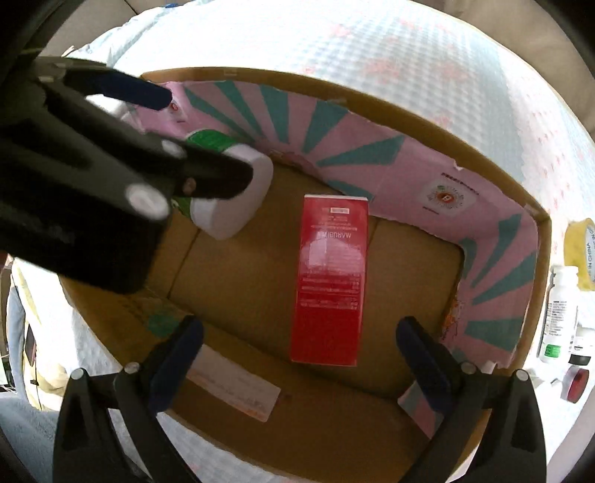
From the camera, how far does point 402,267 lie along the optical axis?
167 mm

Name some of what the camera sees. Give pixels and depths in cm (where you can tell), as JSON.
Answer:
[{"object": "white bottle", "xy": [560, 312]}, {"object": "red carton", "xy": [329, 279], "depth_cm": 13.4}, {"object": "cardboard box", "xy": [367, 106], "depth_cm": 9.2}]

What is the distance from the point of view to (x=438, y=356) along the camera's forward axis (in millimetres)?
71

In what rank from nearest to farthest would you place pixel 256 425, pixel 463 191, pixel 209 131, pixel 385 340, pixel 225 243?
pixel 256 425 → pixel 463 191 → pixel 209 131 → pixel 385 340 → pixel 225 243

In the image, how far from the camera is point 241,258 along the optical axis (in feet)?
0.596

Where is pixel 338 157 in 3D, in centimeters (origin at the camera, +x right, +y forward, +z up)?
(2.7, 13.9, 6.3)

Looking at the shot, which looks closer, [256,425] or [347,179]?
[256,425]

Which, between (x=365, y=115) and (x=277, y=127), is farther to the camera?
(x=277, y=127)

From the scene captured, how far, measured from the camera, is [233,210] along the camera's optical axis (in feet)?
0.491

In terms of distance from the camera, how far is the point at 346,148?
0.128 m

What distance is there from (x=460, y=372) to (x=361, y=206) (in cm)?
10.9

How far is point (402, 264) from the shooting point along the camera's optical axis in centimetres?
16.7

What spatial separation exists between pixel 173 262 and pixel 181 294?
31 mm

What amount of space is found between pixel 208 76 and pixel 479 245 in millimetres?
230

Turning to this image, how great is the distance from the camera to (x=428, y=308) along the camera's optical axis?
159 millimetres

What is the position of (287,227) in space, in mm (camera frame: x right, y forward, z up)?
(-8, 181, 20)

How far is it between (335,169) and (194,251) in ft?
0.449

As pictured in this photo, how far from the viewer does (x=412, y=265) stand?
0.166 metres
